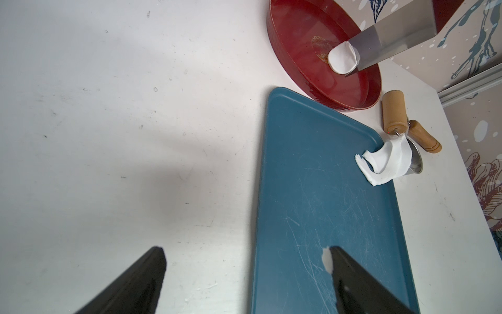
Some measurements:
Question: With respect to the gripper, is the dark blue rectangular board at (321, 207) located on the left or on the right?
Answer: Right, no doubt.

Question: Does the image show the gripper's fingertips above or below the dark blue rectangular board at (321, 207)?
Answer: In the image, the gripper's fingertips are below the dark blue rectangular board at (321, 207).

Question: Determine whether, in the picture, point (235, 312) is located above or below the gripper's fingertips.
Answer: Point (235, 312) appears below the gripper's fingertips in the picture.

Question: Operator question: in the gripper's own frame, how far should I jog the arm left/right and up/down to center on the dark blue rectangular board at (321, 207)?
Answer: The gripper should go 10.2 cm to the right and 8.4 cm down.

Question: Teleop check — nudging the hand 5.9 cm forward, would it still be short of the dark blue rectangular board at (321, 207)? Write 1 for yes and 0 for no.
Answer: 1

